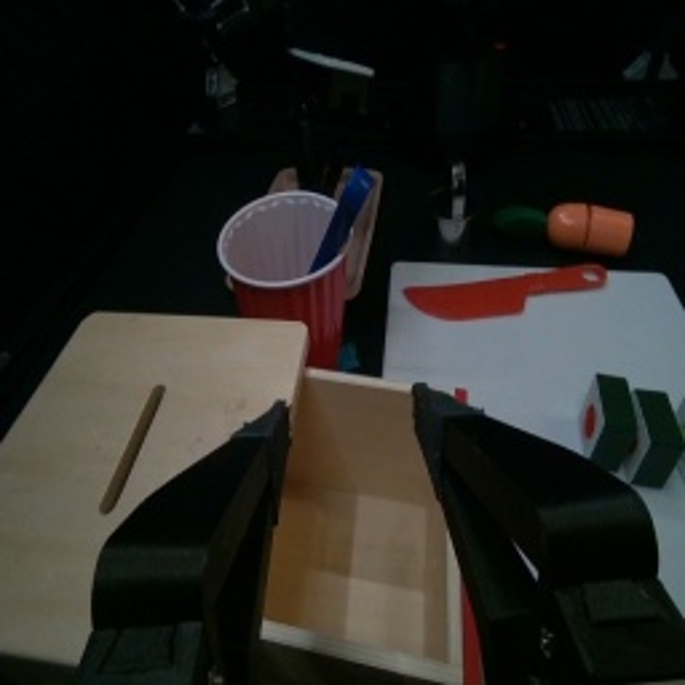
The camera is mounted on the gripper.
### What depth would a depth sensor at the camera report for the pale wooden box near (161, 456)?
Around 19 cm

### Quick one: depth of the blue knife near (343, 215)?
Around 24 cm

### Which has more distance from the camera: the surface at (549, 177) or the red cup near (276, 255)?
The surface at (549, 177)

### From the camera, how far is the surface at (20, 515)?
Around 17 cm

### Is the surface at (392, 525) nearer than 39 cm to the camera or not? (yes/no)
Yes

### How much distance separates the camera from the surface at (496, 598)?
Around 10 cm

